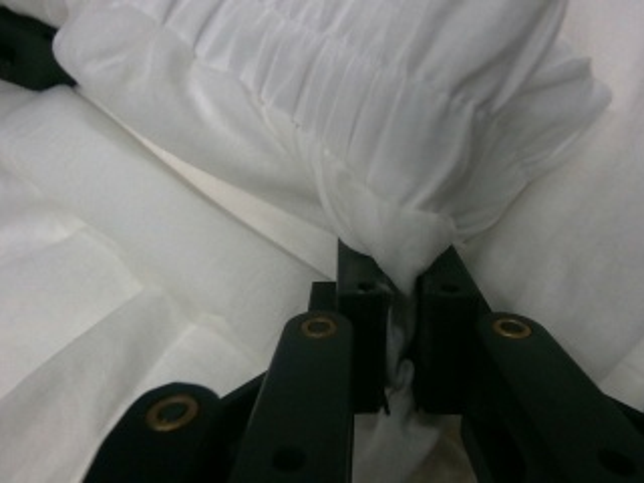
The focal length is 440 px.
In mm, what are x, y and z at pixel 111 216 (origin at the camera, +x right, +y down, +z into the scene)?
(-71, -8, 151)

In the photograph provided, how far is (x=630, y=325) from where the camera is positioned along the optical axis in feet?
0.31

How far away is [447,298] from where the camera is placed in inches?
2.95

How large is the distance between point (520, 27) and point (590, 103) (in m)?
0.04

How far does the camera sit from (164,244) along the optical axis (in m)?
0.14

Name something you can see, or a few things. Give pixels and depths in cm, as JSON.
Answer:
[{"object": "gathered wad", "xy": [403, 250], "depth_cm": 8.9}]

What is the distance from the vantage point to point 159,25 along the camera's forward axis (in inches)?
5.57

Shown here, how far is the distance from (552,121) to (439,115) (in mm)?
36

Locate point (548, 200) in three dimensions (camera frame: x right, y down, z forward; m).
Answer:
(0.061, -0.011, 0.115)

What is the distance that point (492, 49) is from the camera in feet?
0.28

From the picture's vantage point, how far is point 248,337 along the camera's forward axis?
0.409 ft

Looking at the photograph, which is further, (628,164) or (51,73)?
(51,73)

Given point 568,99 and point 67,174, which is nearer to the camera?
point 568,99

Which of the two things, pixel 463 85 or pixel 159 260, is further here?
pixel 159 260

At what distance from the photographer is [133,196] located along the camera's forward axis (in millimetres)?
152

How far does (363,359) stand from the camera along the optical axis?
0.08 meters

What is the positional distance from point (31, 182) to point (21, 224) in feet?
0.05
